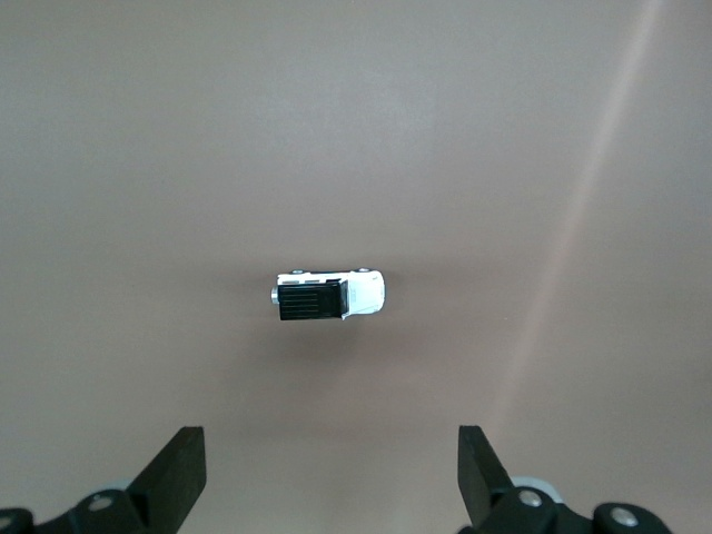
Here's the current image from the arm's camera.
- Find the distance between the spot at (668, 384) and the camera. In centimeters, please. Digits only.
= 57.2
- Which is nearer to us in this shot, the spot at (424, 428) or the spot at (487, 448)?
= spot at (487, 448)
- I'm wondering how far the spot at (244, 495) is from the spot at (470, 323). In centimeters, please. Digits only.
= 39.1
